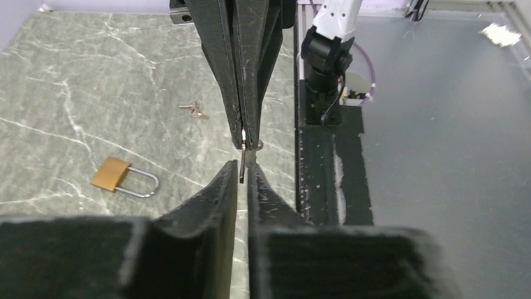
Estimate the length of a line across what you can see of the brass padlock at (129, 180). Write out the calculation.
Actual size ≈ 11.5 cm
Opposite edges: (97, 169), (157, 190)
Size in pixels = √((157 − 97)² + (190 − 169)²) = 64 px
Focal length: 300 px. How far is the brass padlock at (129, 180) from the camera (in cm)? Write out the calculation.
Depth = focal length × actual size ÷ size in pixels = 300 × 11.5 ÷ 64 = 53.9 cm
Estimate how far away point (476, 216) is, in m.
0.489
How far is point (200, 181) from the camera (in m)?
0.531
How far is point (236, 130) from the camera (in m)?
0.156
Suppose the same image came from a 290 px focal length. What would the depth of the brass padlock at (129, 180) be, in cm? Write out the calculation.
Depth = focal length × actual size ÷ size in pixels = 290 × 11.5 ÷ 64 = 52.1 cm
